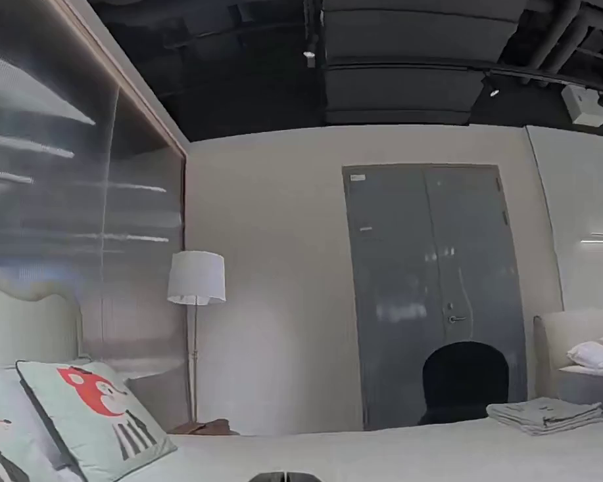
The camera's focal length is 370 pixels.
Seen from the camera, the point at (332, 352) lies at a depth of 2.8 m.
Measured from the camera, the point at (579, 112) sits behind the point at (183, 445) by 2.1 m.
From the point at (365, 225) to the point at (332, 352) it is 1.1 m.
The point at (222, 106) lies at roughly 3.6 m from the camera.
